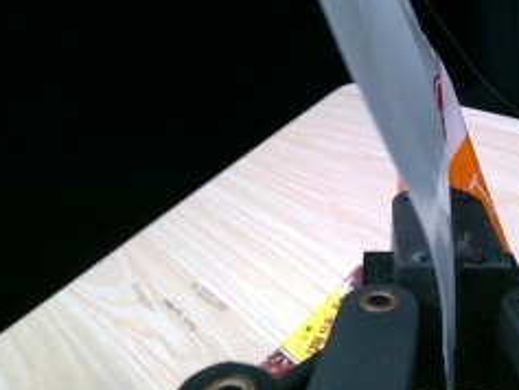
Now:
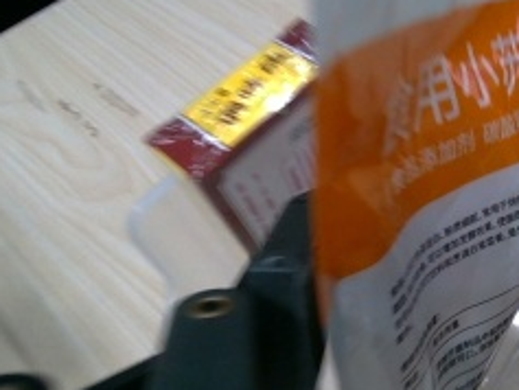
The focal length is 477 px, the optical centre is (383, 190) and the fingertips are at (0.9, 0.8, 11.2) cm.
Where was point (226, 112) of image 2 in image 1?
[311, 345]
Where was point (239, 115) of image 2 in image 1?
[319, 347]
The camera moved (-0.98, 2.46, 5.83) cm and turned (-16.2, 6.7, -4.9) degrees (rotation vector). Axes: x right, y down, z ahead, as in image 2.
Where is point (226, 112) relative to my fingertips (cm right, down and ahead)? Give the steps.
Same point in image 1: (311, 345)
Lens distortion: small
Without the rotation = (311, 345) rotated by (16.2, -6.7, 4.9) degrees = (250, 198)
Disparity in y = 198 - 112 = 86 px
Pixels from centre = 198 - 190 = 8 px
Depth = (focal length · move down - pixels from centre · move ahead) / disparity = (477 · 2.46 - 8 · 5.83) / 86 = (1173.42 - 46.64) / 86 = 1126.78 / 86 = 13.1 cm
Right of the camera = (x - centre x) · depth / focal length = (226 - 383) · 13.1 / 477 = -4.3 cm
Down from the camera = (y - centre y) · depth / focal length = (112 - 190) · 13.1 / 477 = -2.1 cm
Offset = (right, down, depth) - fingertips = (-4.3, -2.1, 13.1) - (0.9, 0.8, 11.2) = (-5.2, -2.9, 1.9) cm
Between the fingers? no
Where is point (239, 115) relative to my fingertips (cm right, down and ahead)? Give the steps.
Same point in image 1: (319, 347)
Lens distortion: small
Without the rotation = (319, 347) rotated by (16.2, -6.7, 4.9) degrees = (258, 201)
Disparity in y = 201 - 115 = 86 px
Pixels from centre = 201 - 190 = 11 px
Depth = (focal length · move down - pixels from centre · move ahead) / disparity = (477 · 2.46 - 11 · 5.83) / 86 = (1173.42 - 64.13) / 86 = 1109.29 / 86 = 12.9 cm
Right of the camera = (x - centre x) · depth / focal length = (239 - 383) · 12.9 / 477 = -3.9 cm
Down from the camera = (y - centre y) · depth / focal length = (115 - 190) · 12.9 / 477 = -2.0 cm
Offset = (right, down, depth) - fingertips = (-3.9, -2.0, 12.9) - (0.9, 0.8, 11.2) = (-4.8, -2.8, 1.7) cm
Between the fingers? no
